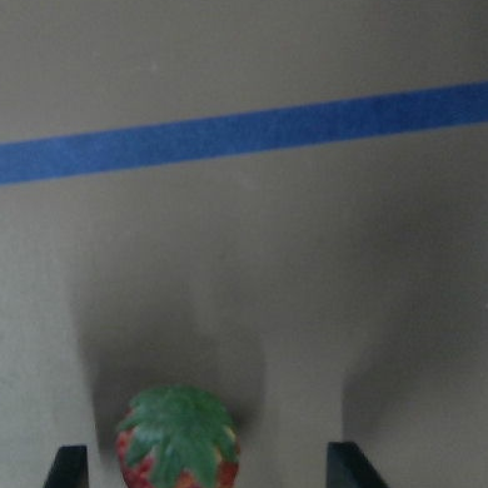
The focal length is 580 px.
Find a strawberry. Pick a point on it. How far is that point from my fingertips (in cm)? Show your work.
Where the fingertips would meet: pixel (206, 472), depth ~ 16.0 cm
Strawberry: pixel (175, 442), depth ~ 13.4 cm
Ahead = object depth - fingertip depth = 13.4 - 16.0 = -2.6 cm
Right of the fingertips ~ -0.9 cm
Down from the fingertips ~ -1.6 cm
Total distance = sqrt(ahead**2 + right**2 + down**2) = sqrt((-2.6)**2 + (-0.9)**2 + (-1.6)**2) = 3.2 cm
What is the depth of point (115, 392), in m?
0.160
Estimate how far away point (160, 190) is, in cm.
14.8
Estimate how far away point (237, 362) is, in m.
0.160
